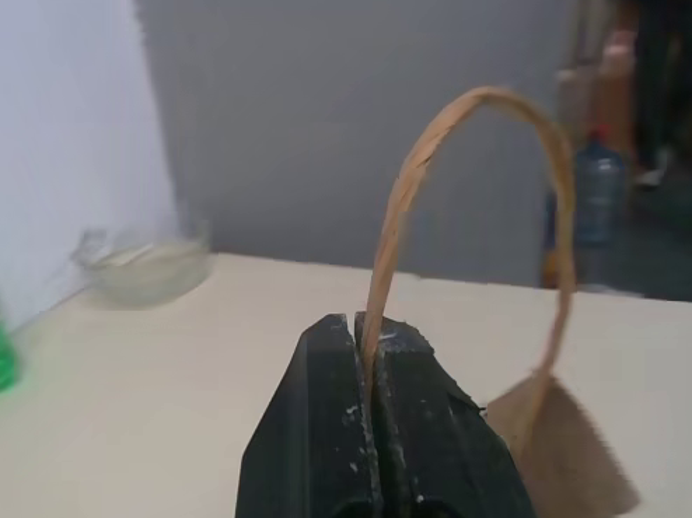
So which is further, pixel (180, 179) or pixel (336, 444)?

Pixel (180, 179)

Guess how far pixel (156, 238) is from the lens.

73.0 cm

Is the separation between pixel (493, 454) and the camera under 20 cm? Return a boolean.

True

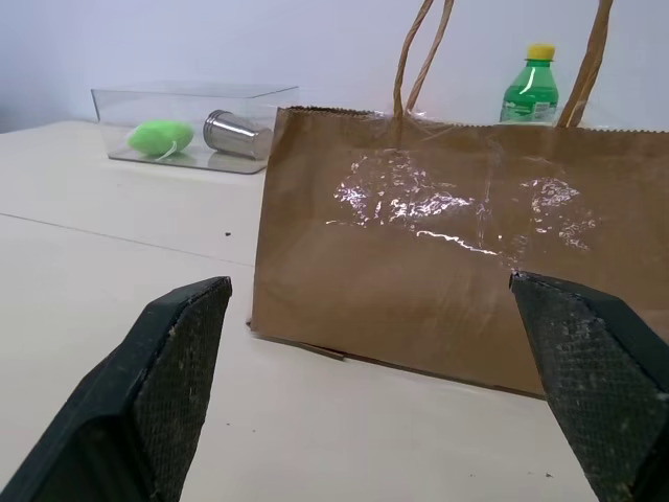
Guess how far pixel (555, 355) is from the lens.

8.3 cm

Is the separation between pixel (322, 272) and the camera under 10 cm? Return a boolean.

False

